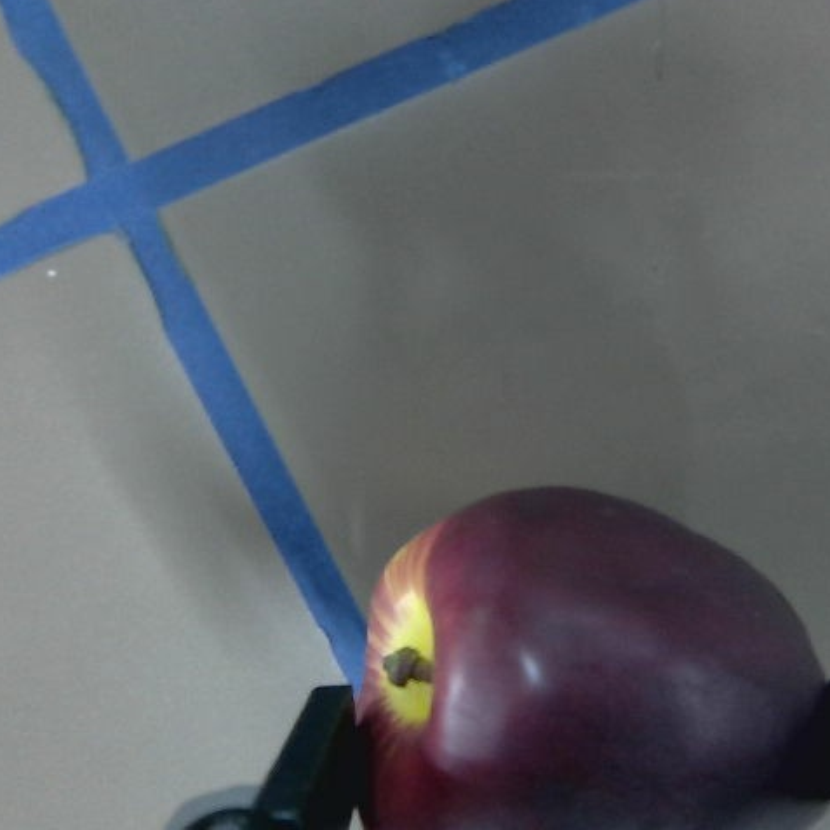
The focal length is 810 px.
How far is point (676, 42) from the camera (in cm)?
15.8
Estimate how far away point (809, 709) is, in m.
0.142
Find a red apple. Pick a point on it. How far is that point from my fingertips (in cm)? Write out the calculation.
Where the fingertips would meet: pixel (585, 705), depth: about 16.0 cm
Red apple: pixel (582, 665), depth: about 13.2 cm
Ahead = object depth - fingertip depth = 13.2 - 16.0 = -2.8 cm
Right of the fingertips: about -0.3 cm
Down from the fingertips: about -1.7 cm
Total distance = sqrt(ahead^2 + right^2 + down^2) = sqrt((-2.8)^2 + (-0.3)^2 + (-1.7)^2) = 3.3 cm
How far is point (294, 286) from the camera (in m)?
0.162
